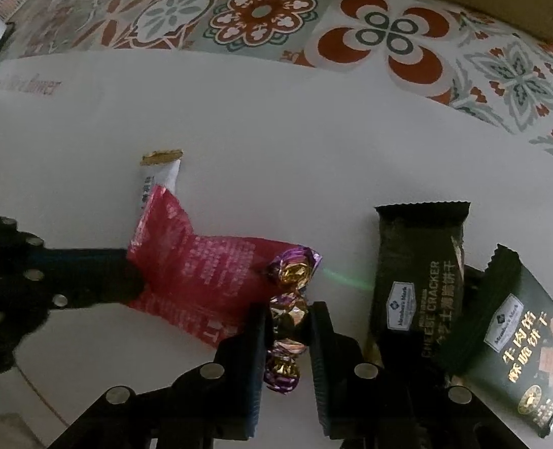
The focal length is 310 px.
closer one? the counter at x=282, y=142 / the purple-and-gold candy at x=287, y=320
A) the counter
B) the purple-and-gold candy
B)
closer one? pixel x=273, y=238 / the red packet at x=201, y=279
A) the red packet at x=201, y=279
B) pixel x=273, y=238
A)
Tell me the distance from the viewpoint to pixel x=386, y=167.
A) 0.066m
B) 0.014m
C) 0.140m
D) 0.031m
C)
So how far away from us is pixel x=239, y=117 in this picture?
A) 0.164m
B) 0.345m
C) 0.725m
A)
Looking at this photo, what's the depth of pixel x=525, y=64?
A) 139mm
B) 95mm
A)
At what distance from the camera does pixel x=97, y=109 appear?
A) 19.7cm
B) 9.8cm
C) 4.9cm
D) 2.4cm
A)
